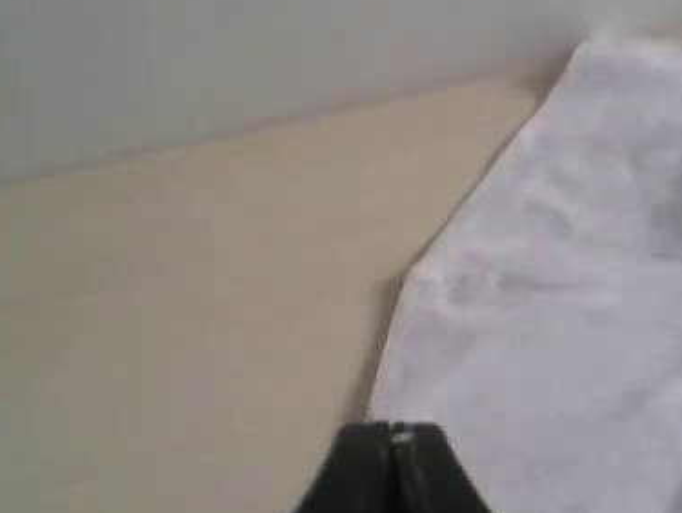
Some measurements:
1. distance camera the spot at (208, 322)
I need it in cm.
44.8
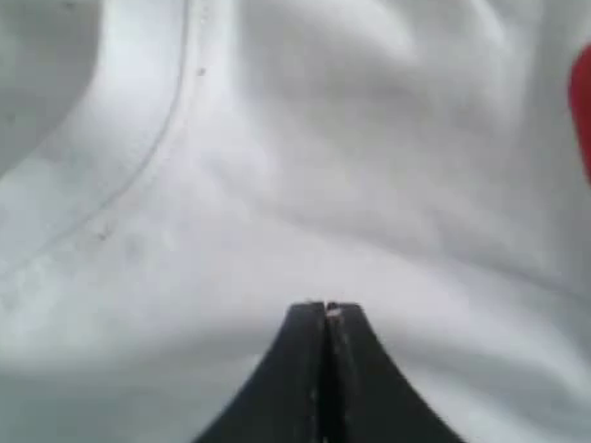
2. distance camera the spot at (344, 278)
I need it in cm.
16.4
